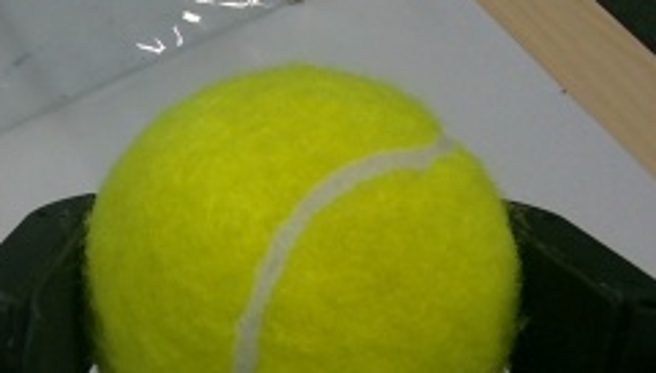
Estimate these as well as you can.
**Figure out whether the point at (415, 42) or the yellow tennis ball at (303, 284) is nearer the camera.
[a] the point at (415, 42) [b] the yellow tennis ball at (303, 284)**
[b]

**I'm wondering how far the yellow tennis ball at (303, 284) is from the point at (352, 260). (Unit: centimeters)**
0.7 centimeters

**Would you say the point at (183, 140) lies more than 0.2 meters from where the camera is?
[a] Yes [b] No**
[b]

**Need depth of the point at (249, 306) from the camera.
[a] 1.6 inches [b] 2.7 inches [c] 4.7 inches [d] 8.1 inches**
[b]

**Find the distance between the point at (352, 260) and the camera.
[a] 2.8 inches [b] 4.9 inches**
[a]

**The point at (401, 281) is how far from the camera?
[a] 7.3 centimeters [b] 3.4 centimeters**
[a]

